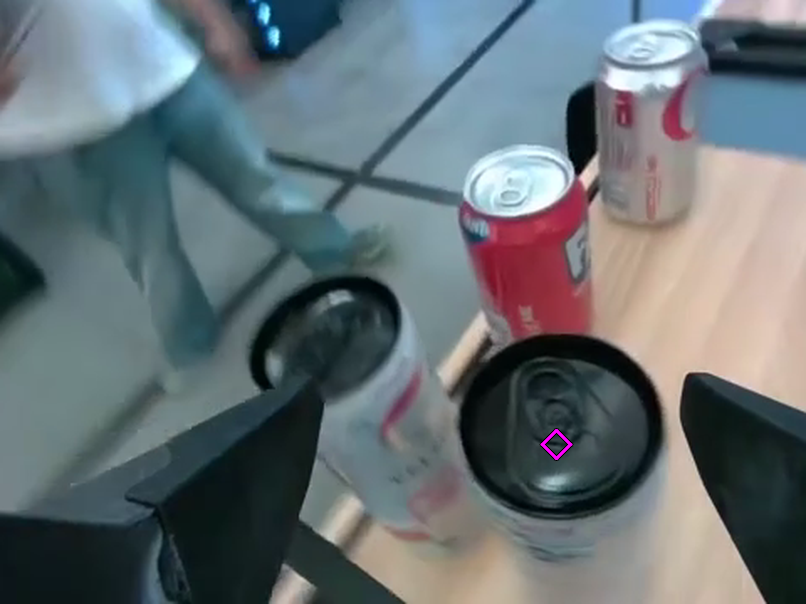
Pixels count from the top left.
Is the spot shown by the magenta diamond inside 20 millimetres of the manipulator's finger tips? No.
